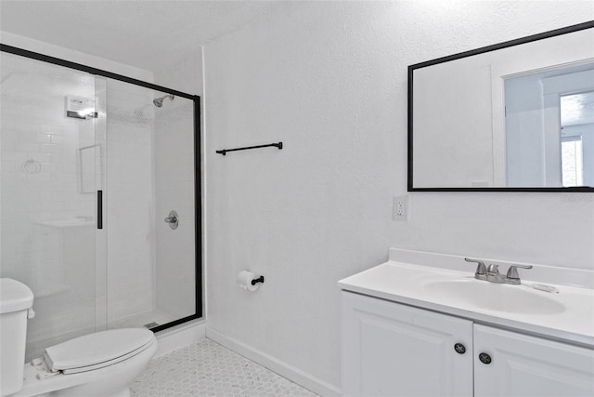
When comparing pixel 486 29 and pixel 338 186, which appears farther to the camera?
pixel 338 186

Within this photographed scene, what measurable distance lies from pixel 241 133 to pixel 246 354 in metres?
1.50

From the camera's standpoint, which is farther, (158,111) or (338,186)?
(158,111)

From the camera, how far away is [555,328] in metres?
0.80

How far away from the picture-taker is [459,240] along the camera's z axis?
4.46 ft

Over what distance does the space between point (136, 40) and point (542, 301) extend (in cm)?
284

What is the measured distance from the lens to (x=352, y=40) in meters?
1.68

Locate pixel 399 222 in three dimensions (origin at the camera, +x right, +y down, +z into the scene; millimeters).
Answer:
(477, 112, 1521)

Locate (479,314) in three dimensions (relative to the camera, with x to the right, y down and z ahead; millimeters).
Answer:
(506, 322, 907)

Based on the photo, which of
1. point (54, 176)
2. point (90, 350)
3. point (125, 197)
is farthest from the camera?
point (125, 197)

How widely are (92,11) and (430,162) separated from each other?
220 cm

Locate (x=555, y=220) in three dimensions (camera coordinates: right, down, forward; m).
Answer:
(0.92, 0.08, 1.16)

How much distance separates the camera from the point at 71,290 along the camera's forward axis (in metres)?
1.98

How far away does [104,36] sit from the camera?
237cm

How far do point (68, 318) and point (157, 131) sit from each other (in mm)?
1402

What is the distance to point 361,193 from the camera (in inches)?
64.6

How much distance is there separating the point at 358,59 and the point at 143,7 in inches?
54.5

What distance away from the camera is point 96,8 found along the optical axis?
201 cm

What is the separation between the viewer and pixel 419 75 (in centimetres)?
146

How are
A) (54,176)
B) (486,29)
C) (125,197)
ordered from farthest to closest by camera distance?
1. (125,197)
2. (54,176)
3. (486,29)

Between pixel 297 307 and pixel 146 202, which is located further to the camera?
pixel 146 202

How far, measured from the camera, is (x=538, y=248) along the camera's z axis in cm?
120

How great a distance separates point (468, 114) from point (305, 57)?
963 millimetres
